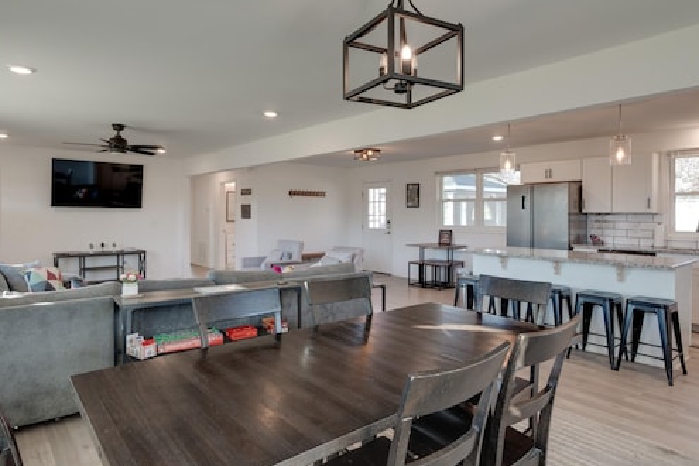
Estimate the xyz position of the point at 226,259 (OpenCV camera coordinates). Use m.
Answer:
(-2.83, 0.59, 10.02)

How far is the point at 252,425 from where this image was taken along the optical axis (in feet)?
3.88

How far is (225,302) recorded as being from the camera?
1.98 metres

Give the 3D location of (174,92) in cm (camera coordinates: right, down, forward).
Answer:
(-158, -127, 387)

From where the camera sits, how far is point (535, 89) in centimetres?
319

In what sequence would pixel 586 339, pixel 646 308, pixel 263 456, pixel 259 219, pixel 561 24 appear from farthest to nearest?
pixel 259 219
pixel 586 339
pixel 646 308
pixel 561 24
pixel 263 456

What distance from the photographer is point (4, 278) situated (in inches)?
162

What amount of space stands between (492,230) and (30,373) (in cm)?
676

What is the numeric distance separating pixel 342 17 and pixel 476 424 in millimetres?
2122

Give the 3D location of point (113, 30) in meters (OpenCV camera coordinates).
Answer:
(-1.41, -1.22, 2.57)

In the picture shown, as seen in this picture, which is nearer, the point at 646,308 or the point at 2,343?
the point at 2,343

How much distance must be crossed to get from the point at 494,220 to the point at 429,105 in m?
4.36

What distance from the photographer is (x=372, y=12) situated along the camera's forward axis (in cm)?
231

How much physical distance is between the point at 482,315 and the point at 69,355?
2597 millimetres

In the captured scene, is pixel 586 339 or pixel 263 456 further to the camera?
pixel 586 339

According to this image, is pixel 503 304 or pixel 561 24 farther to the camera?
pixel 503 304

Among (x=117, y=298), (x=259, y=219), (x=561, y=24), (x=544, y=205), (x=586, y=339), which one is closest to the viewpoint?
(x=561, y=24)

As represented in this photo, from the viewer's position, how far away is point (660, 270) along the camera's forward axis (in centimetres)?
370

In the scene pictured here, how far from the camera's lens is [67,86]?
3.72 metres

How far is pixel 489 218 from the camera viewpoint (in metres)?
7.81

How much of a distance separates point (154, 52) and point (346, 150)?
94.6 inches

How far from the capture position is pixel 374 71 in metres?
3.37

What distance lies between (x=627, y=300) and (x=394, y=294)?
12.7 feet
